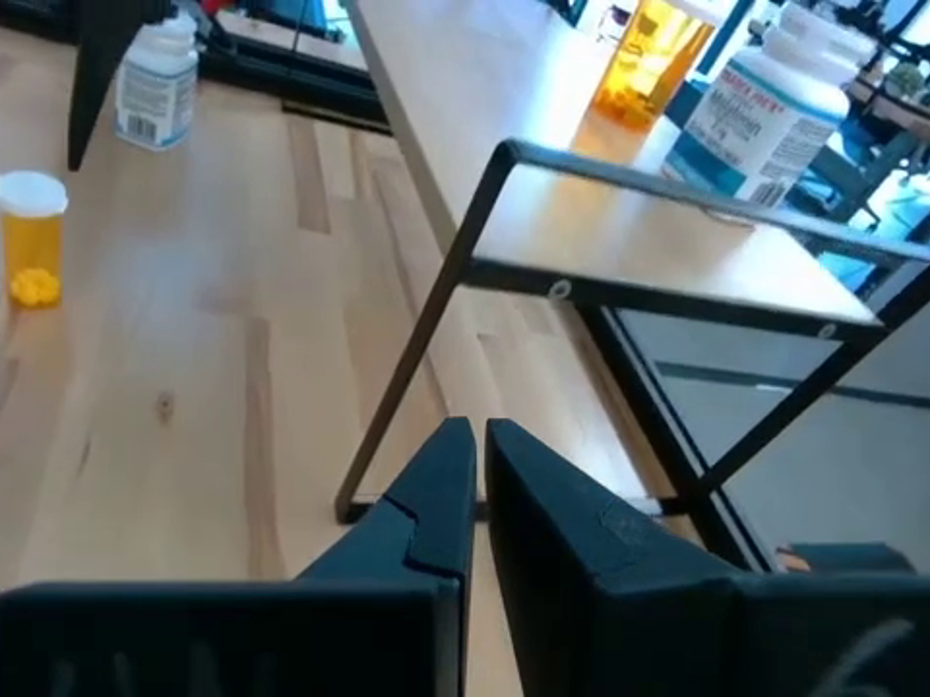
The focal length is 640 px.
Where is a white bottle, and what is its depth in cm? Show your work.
Position in the image: (774, 107)
Endpoints: (721, 75), (818, 150)
Span in pixels = √((818 − 721)² + (150 − 75)²) = 123 px
Actual span ≈ 5.2 cm
Distance from the camera = focal length × actual span ÷ span in pixels = 640 × 5.2 ÷ 123 = 27.1 cm
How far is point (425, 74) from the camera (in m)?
0.288
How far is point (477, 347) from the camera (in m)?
0.395
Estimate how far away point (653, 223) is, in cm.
25.0
